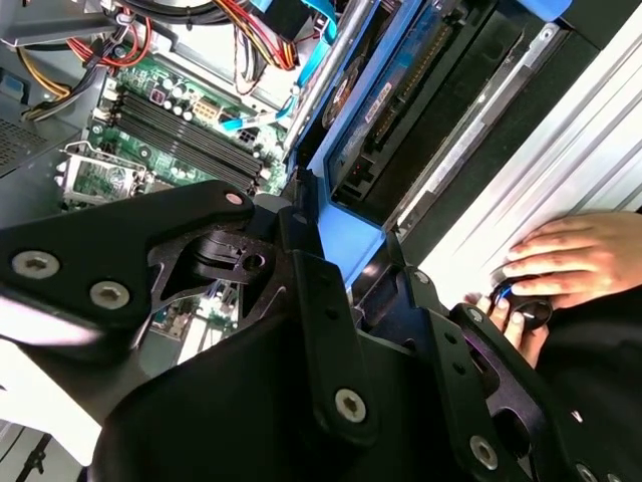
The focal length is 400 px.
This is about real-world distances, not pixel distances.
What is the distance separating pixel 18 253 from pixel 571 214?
48.1cm

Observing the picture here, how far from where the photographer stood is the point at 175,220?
0.088 meters

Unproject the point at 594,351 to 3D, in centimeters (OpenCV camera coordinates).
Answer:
(38.4, 15.8, 54.9)

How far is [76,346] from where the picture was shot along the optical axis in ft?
0.203

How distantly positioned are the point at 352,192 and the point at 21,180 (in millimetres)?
282

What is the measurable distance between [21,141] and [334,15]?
0.855 ft

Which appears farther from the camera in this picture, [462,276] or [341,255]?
[462,276]

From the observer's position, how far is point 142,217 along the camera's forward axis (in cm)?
8.4

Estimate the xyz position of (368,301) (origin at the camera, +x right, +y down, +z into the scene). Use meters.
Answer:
(0.016, 0.021, 0.132)

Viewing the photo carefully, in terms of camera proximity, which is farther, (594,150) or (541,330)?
(541,330)

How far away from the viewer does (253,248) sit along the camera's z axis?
0.349 feet

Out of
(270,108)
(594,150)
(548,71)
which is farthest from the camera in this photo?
(594,150)

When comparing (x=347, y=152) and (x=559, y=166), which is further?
(x=559, y=166)

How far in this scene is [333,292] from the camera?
88 mm

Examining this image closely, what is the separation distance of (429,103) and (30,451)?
1.859 metres

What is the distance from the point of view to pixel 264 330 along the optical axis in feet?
0.261

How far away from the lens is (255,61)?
314 mm

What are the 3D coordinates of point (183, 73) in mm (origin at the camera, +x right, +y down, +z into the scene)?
(-115, -139, 333)

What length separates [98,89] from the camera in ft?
1.116

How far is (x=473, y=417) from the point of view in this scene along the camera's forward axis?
0.075 m

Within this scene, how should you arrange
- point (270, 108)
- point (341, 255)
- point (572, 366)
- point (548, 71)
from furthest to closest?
point (572, 366) → point (270, 108) → point (548, 71) → point (341, 255)

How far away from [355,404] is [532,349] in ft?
1.543

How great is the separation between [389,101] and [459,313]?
7.2cm
